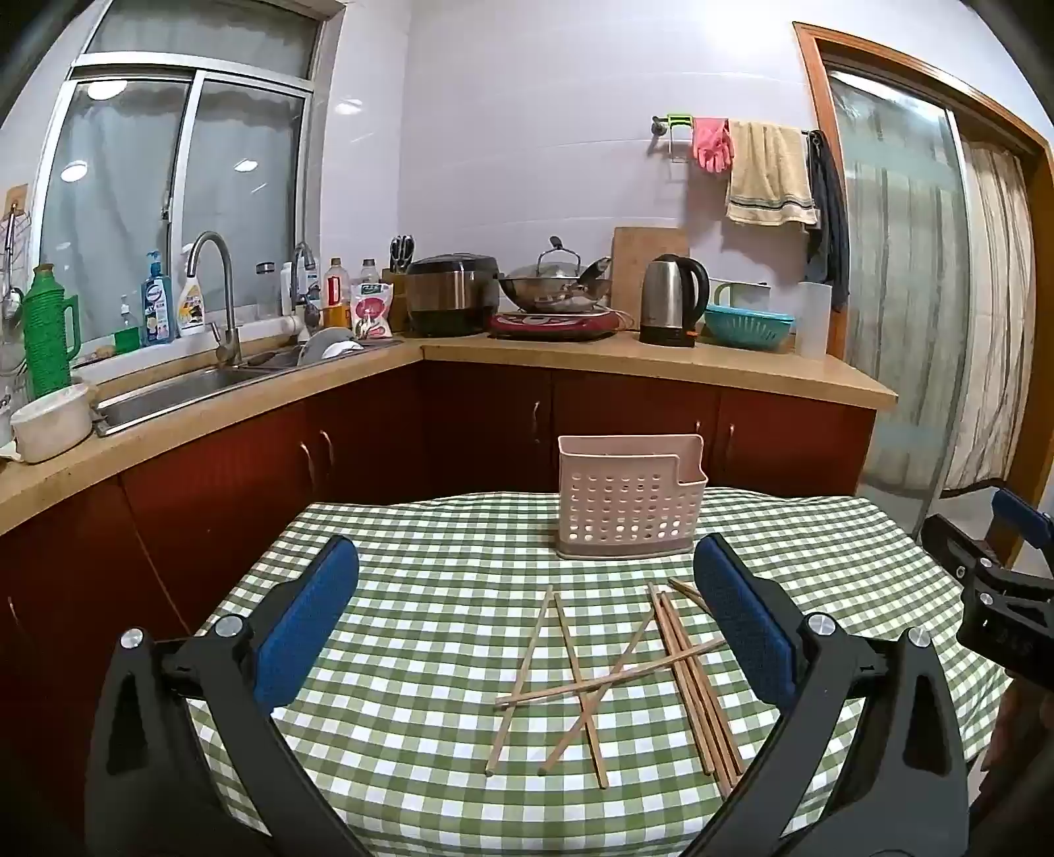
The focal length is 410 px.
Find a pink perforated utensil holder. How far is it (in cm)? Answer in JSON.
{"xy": [631, 492], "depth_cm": 45.9}
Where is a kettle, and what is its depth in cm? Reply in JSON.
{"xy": [675, 302], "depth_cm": 92.7}
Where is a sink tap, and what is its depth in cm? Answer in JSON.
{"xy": [228, 352], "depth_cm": 86.8}
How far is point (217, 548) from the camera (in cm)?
51.7
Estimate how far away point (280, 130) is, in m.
1.079
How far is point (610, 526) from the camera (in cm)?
47.7
